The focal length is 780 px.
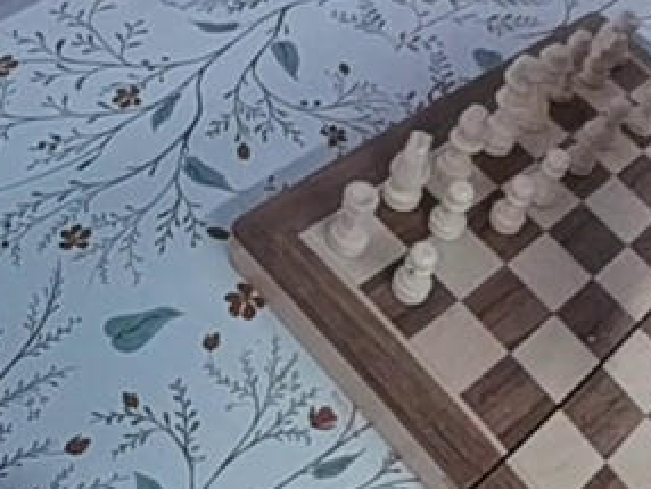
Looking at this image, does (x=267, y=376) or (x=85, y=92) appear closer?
(x=267, y=376)

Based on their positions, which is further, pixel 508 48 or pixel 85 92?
pixel 508 48

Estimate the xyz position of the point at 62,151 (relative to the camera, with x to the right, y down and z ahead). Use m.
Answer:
(-0.125, -0.047, 0.357)

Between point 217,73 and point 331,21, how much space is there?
81mm

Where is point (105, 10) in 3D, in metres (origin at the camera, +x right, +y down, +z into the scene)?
(-0.121, -0.137, 0.420)

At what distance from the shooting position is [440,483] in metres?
0.277

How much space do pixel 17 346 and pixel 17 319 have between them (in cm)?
1.3

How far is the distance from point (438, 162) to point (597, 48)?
0.136 metres

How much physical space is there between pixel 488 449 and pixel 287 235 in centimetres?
11.7

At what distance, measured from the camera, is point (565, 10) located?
1.602ft

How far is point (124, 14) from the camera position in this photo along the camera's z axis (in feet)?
1.379

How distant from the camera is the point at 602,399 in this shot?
0.300 m

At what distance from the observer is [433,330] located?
0.997ft

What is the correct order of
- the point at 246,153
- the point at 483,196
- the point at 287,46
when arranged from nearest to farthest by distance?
the point at 483,196 < the point at 246,153 < the point at 287,46

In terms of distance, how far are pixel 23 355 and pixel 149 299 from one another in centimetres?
5.8

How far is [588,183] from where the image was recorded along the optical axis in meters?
0.366

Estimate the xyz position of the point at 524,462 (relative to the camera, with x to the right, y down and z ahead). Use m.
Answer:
(0.077, 0.079, 0.279)

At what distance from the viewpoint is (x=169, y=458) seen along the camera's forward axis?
282 mm

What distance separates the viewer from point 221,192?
357 mm

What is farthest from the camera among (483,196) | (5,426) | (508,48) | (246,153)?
(508,48)

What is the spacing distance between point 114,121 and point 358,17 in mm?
160

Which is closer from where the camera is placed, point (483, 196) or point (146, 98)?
point (483, 196)

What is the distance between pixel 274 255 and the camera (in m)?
0.312
